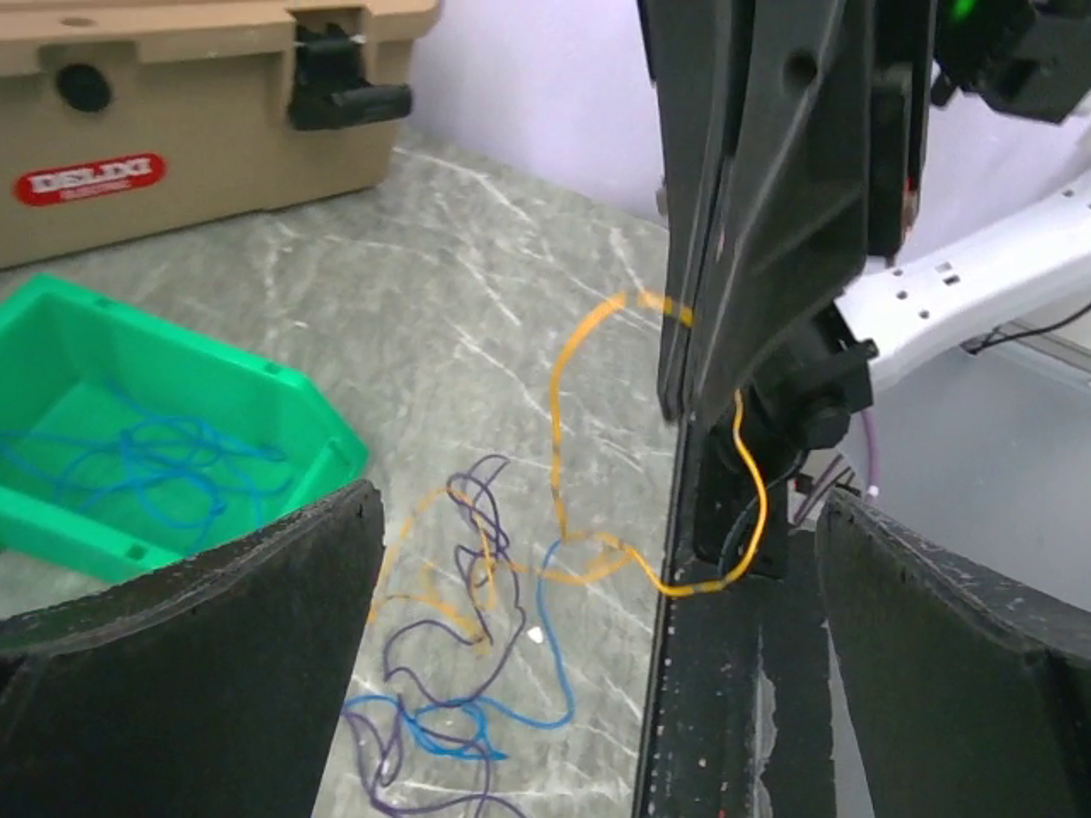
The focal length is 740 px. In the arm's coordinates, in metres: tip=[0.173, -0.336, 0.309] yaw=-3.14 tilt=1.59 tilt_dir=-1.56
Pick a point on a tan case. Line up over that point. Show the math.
Tan case: pixel (45, 179)
Spot straight below the gripper: (424, 809)
Error right in the image ≈ -0.276 m
Error up in the image ≈ 0.279 m
Image right, in the arm's axes = (cos(yaw), sin(yaw)) = (cos(-3.14), sin(-3.14)) = (-1.000, -0.002)
Image up, in the arm's axes = (-sin(yaw), cos(yaw)) = (0.002, -1.000)
Move = error right × image right + error up × image up = -0.276 × (-1.000, -0.002) + 0.279 × (0.002, -1.000) = (0.277, -0.278) m
Goal = tip + move = (0.173, -0.336) + (0.277, -0.278) = (0.450, -0.614) m
Length of the move = √(0.277² + (-0.278)²) = 0.392 m
Lined up before the move (within 0.02 m)? 0.392 ≥ 0.02, so no
